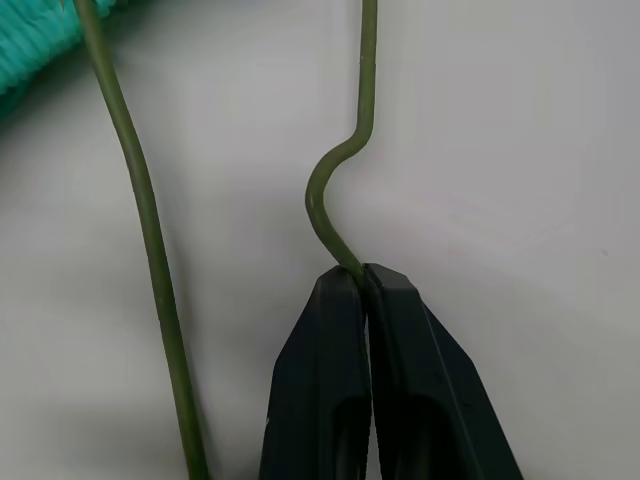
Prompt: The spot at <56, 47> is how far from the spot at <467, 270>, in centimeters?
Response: 11.1 cm

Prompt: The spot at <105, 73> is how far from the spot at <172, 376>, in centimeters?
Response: 6.8 cm

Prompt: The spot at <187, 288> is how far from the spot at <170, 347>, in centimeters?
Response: 1.4 cm

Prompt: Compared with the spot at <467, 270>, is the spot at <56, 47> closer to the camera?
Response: yes

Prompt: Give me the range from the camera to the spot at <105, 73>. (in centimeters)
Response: 8.2 cm

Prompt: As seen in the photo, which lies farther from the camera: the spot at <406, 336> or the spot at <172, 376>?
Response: the spot at <172, 376>

